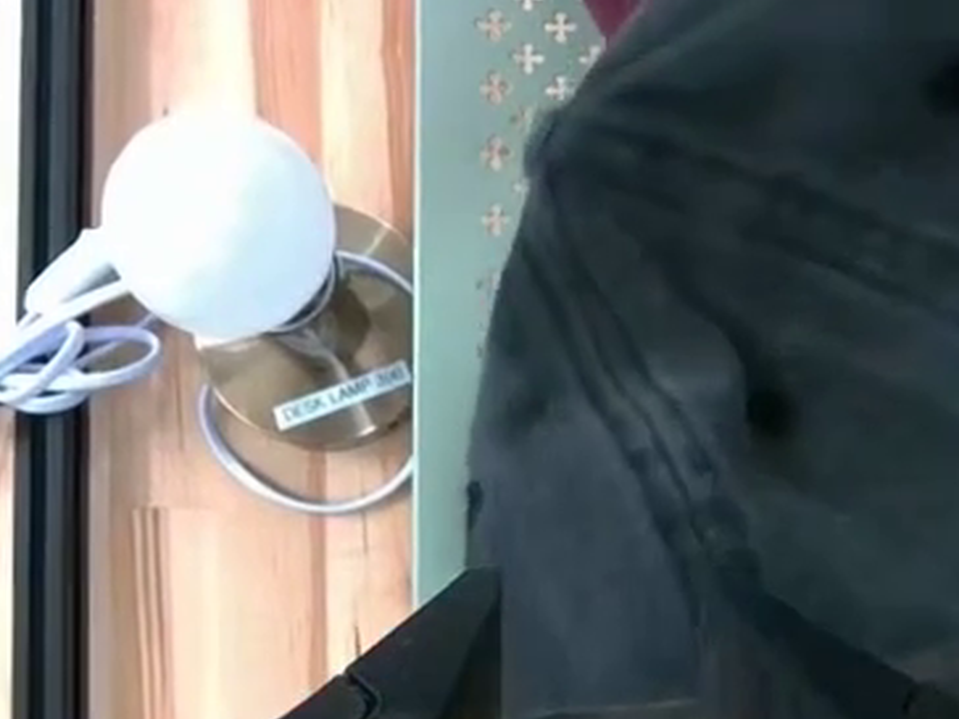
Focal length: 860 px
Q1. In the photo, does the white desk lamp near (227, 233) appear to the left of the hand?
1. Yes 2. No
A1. 1. Yes

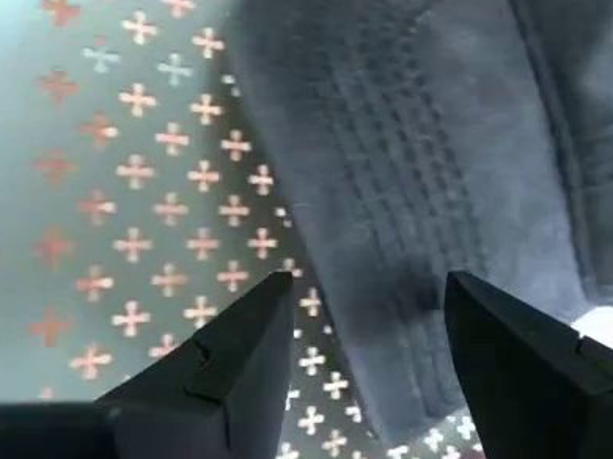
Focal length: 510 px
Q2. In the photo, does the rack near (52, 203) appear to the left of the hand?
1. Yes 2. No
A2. 1. Yes

